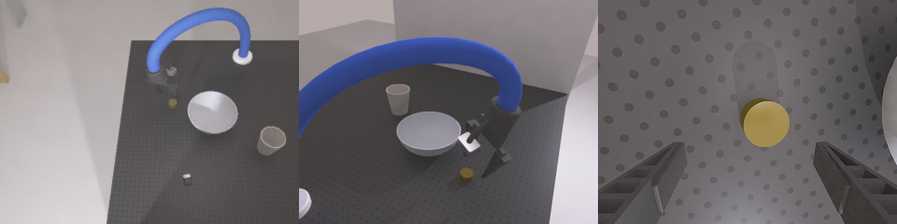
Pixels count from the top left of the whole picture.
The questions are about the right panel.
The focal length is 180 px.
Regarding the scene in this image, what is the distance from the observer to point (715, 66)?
5.76 inches

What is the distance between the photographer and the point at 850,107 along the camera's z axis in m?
0.175

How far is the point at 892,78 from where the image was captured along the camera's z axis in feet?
0.439

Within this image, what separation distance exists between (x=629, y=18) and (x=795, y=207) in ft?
0.714

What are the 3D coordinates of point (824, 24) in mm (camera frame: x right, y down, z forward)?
(65, -73, 156)

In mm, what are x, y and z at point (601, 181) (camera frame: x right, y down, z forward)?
(-119, 57, 147)

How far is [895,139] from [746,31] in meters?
0.134

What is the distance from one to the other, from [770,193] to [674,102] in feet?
0.402

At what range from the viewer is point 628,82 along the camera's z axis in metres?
0.138

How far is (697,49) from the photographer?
0.142 metres

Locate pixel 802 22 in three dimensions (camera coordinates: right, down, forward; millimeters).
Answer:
(45, -74, 152)

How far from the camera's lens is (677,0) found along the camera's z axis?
0.438 feet

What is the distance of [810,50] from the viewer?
6.21 inches

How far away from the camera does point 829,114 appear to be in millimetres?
172

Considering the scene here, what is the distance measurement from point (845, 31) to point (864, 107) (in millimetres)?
74

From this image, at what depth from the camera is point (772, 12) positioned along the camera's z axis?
0.481 feet
